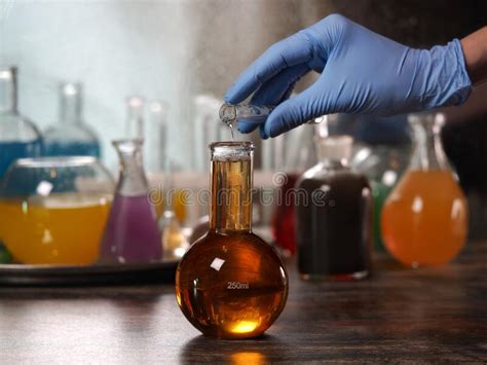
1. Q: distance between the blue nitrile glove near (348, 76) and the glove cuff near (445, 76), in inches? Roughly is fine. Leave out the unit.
3
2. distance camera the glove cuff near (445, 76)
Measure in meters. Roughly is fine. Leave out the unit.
1.08
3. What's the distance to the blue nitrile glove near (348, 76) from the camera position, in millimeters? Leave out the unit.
1060
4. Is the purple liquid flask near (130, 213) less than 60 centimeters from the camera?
No.
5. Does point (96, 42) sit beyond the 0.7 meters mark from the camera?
Yes.
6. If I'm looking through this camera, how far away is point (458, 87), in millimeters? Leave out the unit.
1086
